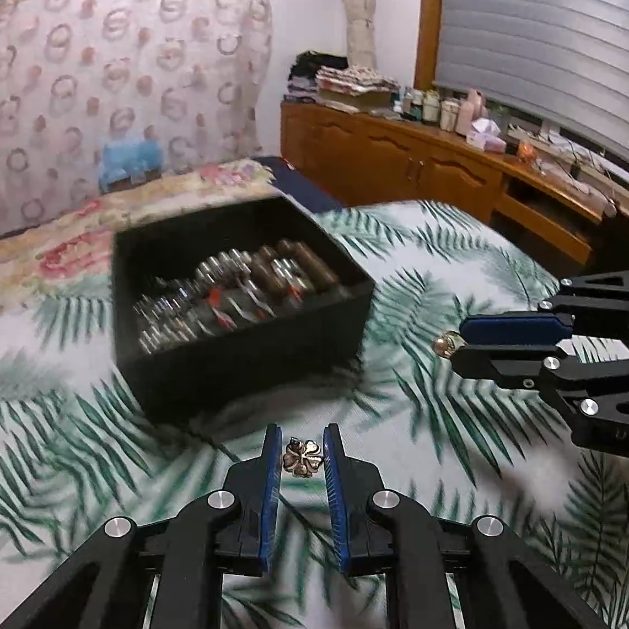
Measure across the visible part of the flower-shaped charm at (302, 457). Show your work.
Physical size ≈ 1.5 cm
Opposite edges: (300, 477), (304, 439)
Size in the image = √((304 − 300)² + (477 − 439)²) = 38 px
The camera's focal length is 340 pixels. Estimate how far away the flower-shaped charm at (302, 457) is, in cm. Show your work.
Distance from the camera = focal length × physical size ÷ size in the image = 340 × 1.5 ÷ 38 = 13.4 cm
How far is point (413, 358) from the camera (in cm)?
21.0
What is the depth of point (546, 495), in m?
0.14
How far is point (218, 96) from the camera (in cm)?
152.6
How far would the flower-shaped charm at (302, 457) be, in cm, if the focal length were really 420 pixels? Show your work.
Distance from the camera = focal length × physical size ÷ size in the image = 420 × 1.5 ÷ 38 = 16.6 cm
